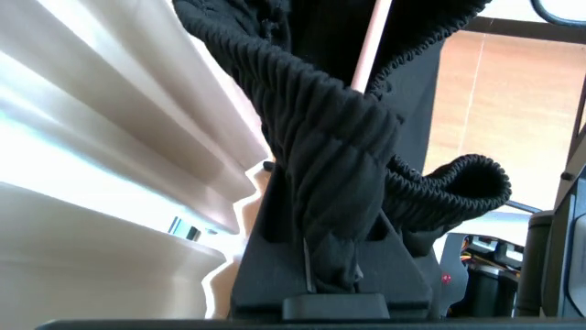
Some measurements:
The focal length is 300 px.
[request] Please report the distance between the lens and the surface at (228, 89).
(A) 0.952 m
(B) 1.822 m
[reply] A
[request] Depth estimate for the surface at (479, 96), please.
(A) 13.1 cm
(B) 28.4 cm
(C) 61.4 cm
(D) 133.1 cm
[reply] D
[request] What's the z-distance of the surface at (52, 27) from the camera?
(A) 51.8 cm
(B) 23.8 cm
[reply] A
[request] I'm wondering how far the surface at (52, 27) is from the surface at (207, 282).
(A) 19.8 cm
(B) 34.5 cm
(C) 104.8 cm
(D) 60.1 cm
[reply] C
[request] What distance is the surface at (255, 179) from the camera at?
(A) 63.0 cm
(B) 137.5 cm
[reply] B
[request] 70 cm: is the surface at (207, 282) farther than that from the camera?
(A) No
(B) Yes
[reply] B
